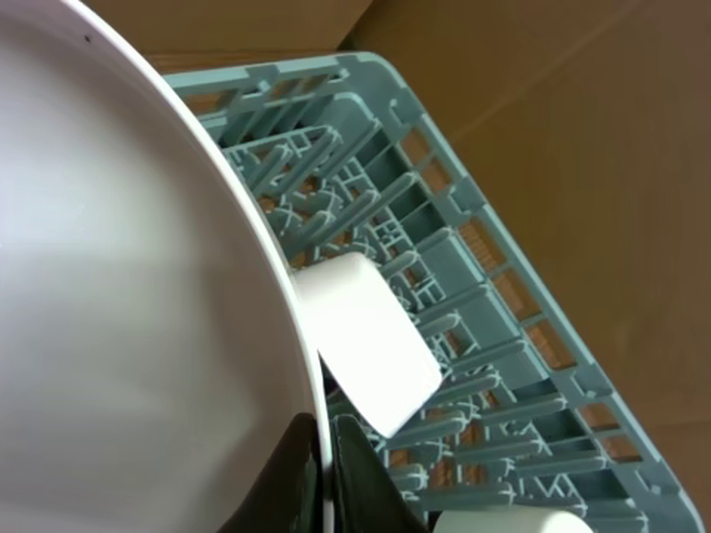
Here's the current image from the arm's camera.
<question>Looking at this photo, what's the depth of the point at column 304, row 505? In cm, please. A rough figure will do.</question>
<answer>6</answer>
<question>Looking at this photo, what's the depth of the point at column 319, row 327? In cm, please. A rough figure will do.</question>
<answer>26</answer>
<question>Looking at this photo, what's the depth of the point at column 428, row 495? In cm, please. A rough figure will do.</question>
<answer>35</answer>
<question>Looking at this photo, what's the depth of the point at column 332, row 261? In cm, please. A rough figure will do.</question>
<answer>28</answer>
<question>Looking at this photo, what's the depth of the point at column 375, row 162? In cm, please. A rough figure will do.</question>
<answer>46</answer>
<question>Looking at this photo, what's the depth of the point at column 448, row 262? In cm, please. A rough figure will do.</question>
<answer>44</answer>
